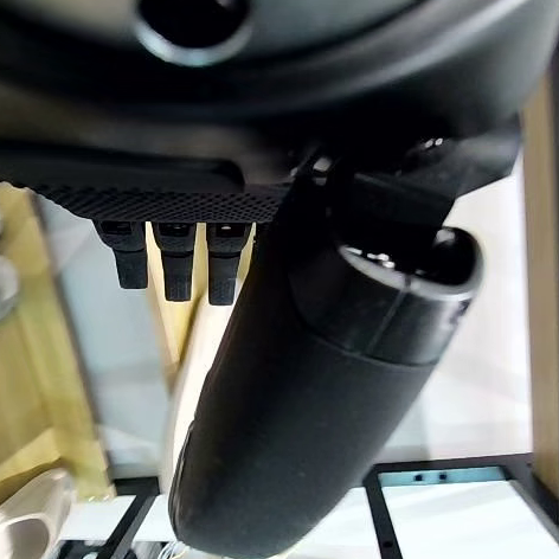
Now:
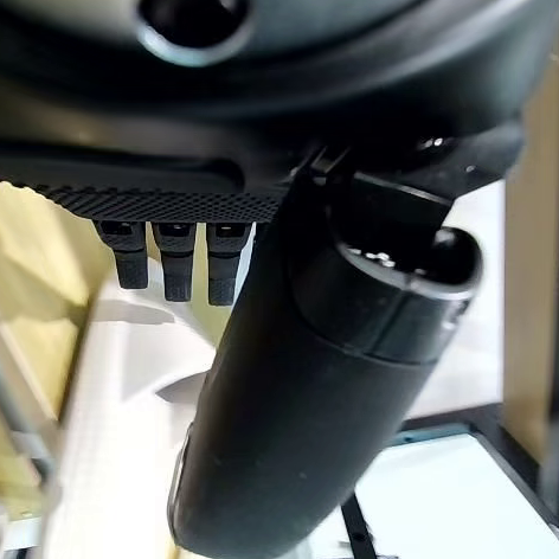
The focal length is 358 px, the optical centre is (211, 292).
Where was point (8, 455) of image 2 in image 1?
[88, 439]
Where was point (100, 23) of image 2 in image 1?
on the gripper
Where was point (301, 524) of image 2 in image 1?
on the gripper
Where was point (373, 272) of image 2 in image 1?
on the gripper
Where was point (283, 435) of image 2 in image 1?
on the gripper
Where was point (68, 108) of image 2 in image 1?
on the gripper
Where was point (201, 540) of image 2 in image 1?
on the gripper
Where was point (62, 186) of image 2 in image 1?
on the gripper
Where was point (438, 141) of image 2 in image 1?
on the gripper
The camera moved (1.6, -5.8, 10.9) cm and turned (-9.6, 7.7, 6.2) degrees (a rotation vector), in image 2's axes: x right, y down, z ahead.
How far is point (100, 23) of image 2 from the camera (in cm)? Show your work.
Match in image 1: it moves with the camera, so can't triangulate
Depth by eye ≈ 3.9 cm
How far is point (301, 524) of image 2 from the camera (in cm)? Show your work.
Match in image 1: it moves with the camera, so can't triangulate
Depth by eye ≈ 7.7 cm
